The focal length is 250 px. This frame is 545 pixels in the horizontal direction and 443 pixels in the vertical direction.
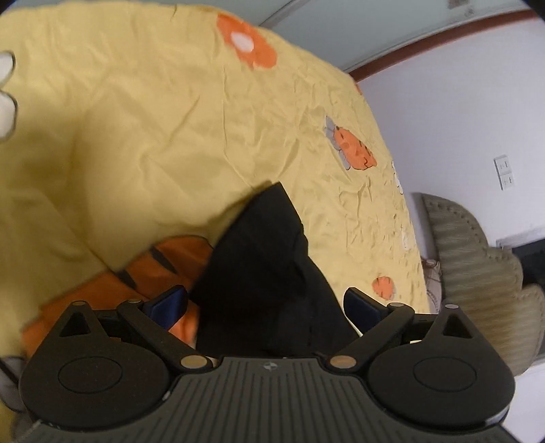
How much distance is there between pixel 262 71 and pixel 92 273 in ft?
0.88

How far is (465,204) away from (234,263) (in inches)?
53.66

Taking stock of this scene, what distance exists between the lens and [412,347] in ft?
0.20

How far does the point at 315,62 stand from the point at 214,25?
256 mm

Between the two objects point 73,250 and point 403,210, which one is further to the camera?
point 403,210

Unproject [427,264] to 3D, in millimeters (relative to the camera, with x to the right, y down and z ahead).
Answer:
(818, 182, 1137)

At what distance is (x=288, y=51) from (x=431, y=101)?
3.662ft

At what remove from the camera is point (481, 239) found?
3.283ft

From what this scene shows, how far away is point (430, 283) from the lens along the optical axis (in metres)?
1.03

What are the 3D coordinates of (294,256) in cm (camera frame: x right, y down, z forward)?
(2.0, 2.3, 22.2)

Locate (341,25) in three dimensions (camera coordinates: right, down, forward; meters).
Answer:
(0.251, -0.733, 0.668)

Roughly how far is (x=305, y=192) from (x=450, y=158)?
120.4cm

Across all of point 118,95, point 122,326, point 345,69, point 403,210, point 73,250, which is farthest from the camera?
point 345,69

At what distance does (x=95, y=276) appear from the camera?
0.12 meters

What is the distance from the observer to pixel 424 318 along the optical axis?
0.08 metres

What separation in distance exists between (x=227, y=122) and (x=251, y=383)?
0.20 m

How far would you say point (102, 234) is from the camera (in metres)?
0.12

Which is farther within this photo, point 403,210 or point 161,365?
point 403,210

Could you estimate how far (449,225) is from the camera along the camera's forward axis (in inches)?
43.35

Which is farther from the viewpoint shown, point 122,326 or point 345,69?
point 345,69

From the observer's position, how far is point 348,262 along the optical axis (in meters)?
0.32

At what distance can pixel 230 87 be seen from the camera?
0.708ft

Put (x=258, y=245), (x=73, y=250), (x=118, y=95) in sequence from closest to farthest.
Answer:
(x=73, y=250), (x=118, y=95), (x=258, y=245)
